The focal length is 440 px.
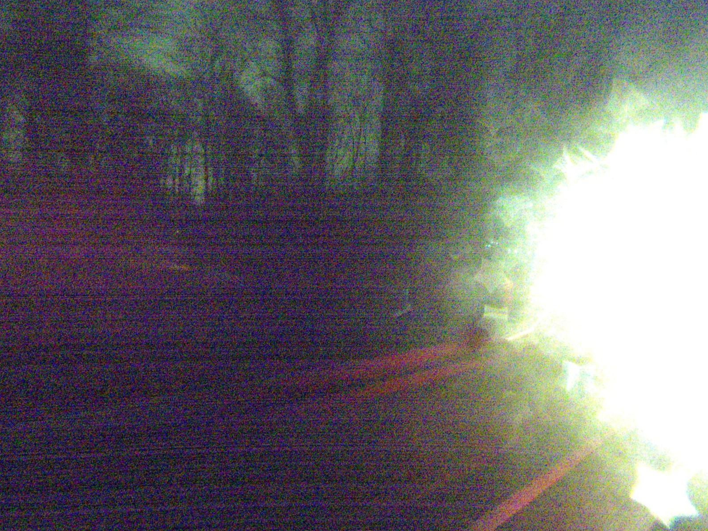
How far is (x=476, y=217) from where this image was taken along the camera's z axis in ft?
41.9

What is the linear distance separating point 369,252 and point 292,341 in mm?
9463

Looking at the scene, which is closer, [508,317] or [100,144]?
[100,144]

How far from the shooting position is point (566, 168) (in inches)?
1324

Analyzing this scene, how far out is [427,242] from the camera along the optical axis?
10305mm

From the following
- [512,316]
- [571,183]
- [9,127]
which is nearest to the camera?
[9,127]

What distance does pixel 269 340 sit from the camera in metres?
14.5

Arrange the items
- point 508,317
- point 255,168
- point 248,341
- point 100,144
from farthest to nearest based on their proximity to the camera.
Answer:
point 255,168 → point 248,341 → point 508,317 → point 100,144

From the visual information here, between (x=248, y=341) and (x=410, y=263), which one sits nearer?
(x=410, y=263)

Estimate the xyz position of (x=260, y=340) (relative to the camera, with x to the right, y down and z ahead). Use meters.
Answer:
(-3.48, 2.69, 16.41)

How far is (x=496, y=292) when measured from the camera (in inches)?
432

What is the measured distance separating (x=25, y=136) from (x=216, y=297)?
22.2 metres

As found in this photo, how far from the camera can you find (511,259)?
12.2 metres

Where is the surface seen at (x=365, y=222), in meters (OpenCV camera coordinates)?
(0.22, -0.81, 8.61)

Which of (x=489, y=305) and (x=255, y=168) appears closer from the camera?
(x=489, y=305)

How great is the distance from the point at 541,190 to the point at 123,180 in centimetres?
2550

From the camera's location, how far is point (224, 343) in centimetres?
1611

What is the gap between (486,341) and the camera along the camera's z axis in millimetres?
11652

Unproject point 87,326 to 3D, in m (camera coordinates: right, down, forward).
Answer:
(-4.99, 1.09, 8.21)

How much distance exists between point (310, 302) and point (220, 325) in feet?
36.0

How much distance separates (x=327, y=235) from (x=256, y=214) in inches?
658

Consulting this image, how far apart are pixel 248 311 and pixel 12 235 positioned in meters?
11.7

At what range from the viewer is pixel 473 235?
426 inches
